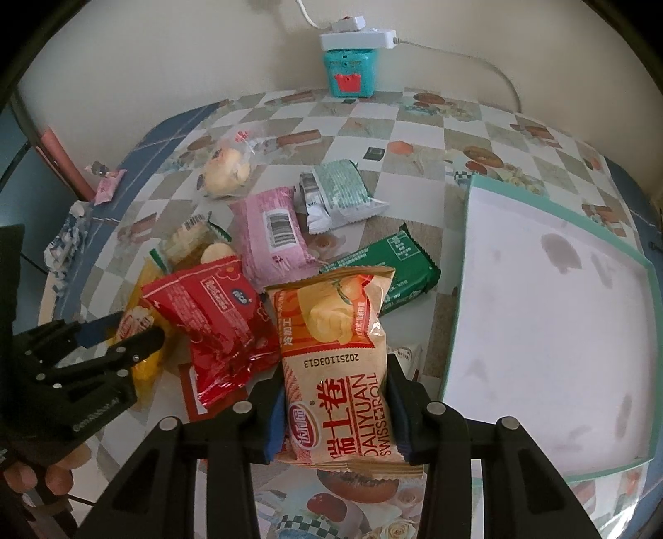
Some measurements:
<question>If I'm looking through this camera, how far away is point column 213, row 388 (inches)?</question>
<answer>5.3 inches</answer>
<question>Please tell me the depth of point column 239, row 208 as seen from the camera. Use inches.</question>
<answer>8.0 inches</answer>
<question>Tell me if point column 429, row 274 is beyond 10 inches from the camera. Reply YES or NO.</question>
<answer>NO</answer>
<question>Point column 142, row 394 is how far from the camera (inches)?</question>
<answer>6.7 inches</answer>
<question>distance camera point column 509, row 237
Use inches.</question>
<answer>7.4 inches</answer>
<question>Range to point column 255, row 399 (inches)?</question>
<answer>3.2 inches</answer>
